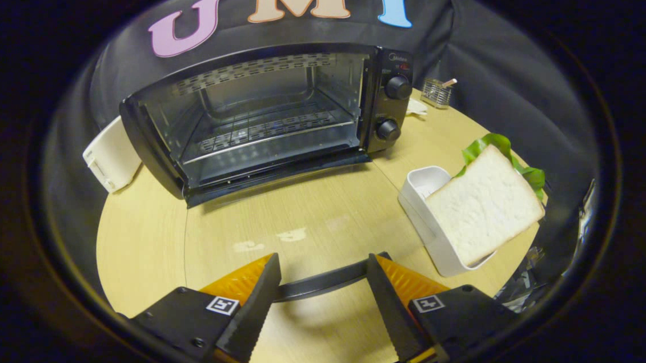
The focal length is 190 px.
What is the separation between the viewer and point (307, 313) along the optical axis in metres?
0.136

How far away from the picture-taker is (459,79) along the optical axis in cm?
64.4

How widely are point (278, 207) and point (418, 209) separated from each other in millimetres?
174

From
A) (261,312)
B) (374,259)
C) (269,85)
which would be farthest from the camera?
(269,85)

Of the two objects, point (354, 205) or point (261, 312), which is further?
point (354, 205)

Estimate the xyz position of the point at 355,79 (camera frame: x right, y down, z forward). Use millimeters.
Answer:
(40, -150, 202)

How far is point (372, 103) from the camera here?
0.693ft

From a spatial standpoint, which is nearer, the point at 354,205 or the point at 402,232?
the point at 402,232

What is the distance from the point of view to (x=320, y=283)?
0.156 m

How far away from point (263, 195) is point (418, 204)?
0.668 feet

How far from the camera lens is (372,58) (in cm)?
16.4

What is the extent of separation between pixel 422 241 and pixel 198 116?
403 millimetres

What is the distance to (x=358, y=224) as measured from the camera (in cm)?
21.2

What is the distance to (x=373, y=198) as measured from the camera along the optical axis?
0.793 feet

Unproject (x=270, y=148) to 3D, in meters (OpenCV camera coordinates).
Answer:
(-0.072, -0.052, 0.248)

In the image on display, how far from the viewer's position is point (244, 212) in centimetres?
23.3

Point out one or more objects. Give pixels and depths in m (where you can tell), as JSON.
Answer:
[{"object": "white appliance", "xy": [110, 154]}, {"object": "black toaster oven", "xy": [265, 115]}, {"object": "small wire holder", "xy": [436, 93]}, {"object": "dark curved bar", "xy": [322, 282], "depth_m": 0.157}, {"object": "white container", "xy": [427, 200], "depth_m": 0.189}, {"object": "light wooden table", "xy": [145, 240]}]

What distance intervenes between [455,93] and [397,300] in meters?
1.140
